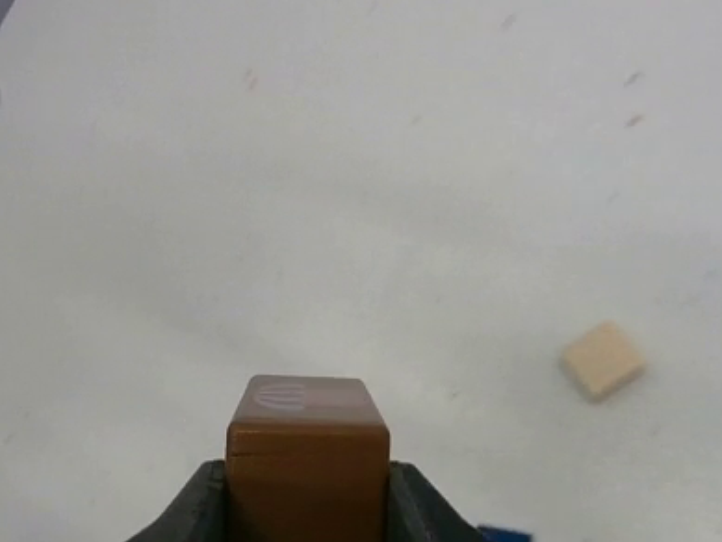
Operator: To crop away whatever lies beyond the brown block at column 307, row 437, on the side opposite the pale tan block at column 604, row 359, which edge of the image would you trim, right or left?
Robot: Left
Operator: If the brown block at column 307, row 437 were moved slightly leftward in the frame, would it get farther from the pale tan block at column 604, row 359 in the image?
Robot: Yes
